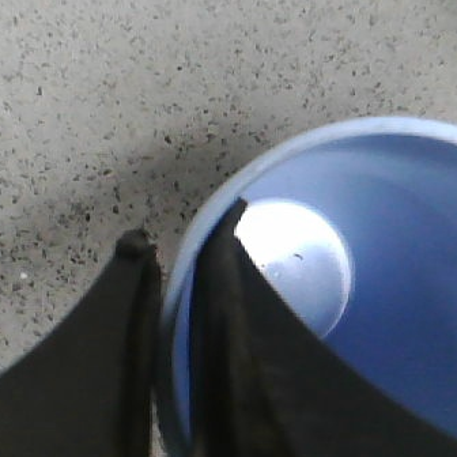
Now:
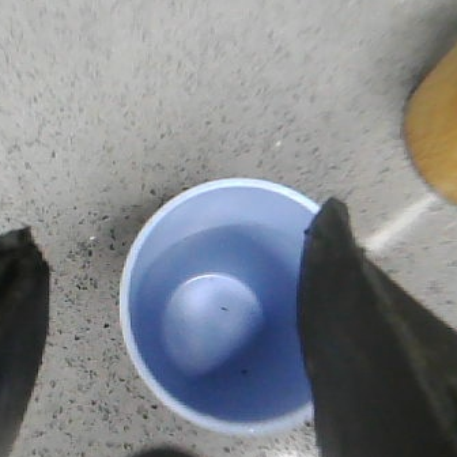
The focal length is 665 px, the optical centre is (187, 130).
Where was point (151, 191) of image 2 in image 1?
[166, 138]
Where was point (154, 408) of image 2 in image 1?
hidden
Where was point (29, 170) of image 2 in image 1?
[8, 112]
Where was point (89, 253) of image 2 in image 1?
[86, 218]
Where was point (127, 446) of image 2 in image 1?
out of view
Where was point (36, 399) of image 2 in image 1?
hidden
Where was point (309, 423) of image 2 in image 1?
hidden
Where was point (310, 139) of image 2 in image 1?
[370, 72]
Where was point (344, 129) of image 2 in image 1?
[414, 60]
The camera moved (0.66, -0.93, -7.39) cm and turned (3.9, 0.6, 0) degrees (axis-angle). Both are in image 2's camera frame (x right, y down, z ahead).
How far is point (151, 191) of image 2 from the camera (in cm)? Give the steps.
Same point in image 1: (166, 138)
Lens distortion: small
Without the rotation = (166, 138) rotated by (-3.9, -0.6, 0) degrees = (159, 183)
Shift in x = 159 - 151 = 8 px, too small to triangulate
Depth ≈ 32.7 cm
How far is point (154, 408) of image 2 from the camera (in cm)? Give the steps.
Same point in image 1: hidden, so can't triangulate
Depth ≈ 29.1 cm
